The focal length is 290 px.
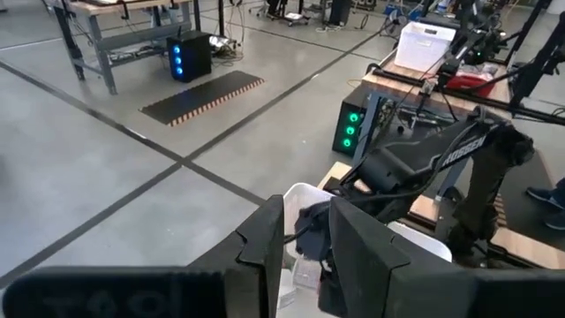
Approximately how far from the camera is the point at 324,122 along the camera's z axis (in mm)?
2932

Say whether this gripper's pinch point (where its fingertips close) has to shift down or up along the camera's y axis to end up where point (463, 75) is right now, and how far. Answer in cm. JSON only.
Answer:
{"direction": "up", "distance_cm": 52.1}

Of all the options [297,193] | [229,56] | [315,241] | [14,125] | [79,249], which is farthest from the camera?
[229,56]

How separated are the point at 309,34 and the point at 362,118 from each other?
12.411 feet

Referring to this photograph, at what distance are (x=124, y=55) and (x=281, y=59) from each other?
2.097 meters

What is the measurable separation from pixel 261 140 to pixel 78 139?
5.106 feet

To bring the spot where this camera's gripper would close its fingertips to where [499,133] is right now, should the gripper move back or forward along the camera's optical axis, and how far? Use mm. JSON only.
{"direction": "forward", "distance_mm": 316}

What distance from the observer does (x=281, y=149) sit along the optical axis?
2500 mm

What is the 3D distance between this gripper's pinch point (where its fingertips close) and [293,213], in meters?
0.490

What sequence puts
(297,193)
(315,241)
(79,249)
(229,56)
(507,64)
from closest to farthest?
(315,241)
(297,193)
(79,249)
(507,64)
(229,56)

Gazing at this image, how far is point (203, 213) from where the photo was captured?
187.0 centimetres

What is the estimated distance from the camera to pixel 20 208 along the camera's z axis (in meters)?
1.778

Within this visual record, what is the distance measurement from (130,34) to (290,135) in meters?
2.130

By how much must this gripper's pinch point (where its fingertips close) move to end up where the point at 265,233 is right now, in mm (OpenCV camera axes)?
(-15, -1, -36)

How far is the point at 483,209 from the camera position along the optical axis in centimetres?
62.2

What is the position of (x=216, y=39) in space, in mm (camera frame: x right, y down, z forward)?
(-991, -1794, 4178)

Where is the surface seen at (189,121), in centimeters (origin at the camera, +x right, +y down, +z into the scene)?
(-92.0, -39.0, 277.0)

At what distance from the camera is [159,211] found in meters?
1.856

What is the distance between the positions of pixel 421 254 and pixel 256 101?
322.1 cm

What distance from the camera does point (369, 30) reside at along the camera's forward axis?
5.841 meters

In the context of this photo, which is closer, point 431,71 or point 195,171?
point 431,71

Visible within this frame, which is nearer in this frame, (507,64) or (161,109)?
(507,64)

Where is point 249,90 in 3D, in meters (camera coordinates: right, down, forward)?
(-0.415, -0.845, 3.403)

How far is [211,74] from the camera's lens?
12.051ft

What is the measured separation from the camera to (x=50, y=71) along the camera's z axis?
338.3 cm

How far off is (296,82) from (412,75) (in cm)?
204.7

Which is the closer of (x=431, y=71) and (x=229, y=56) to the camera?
(x=431, y=71)
